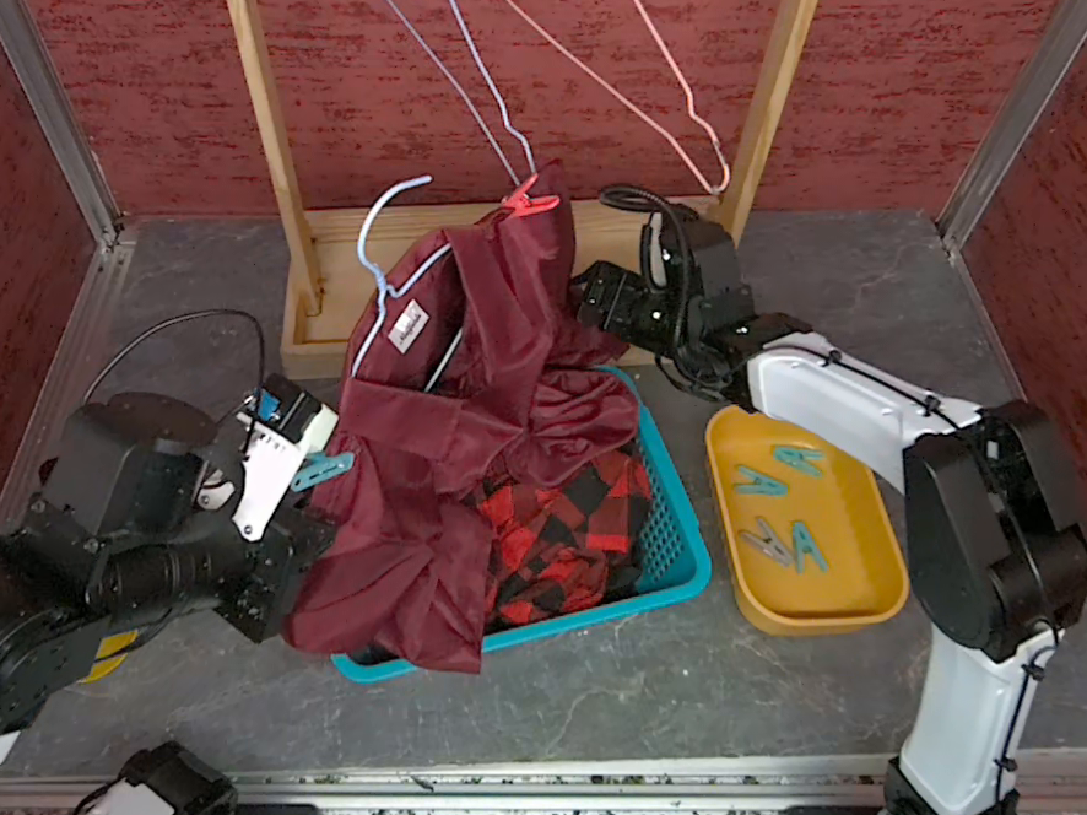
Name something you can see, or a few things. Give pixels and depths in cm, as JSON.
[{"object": "pink wire hanger", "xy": [715, 141], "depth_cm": 77.7}]
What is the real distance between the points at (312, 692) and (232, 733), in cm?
7.8
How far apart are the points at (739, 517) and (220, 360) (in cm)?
64.1
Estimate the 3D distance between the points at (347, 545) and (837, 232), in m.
0.879
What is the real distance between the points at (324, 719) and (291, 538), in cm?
39.4
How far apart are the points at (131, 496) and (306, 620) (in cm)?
26.8
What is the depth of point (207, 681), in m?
0.847
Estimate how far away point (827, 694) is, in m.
0.847
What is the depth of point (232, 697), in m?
0.838
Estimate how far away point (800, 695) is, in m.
0.846
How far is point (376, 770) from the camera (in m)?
0.809
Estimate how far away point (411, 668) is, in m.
0.747
